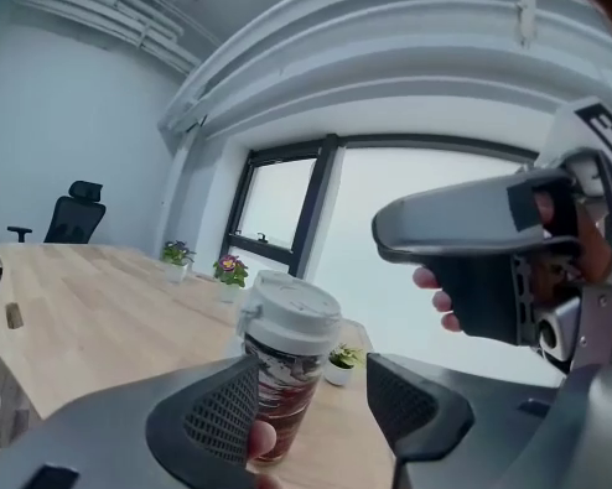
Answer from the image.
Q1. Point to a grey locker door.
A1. No grey locker door visible.

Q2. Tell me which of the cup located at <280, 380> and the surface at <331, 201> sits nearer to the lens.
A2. cup located at <280, 380>

